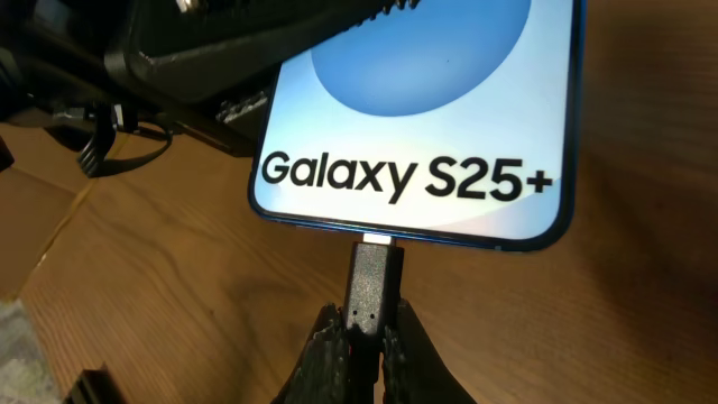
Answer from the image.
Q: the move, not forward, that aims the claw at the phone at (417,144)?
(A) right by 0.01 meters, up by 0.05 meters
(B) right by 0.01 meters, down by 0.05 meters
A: A
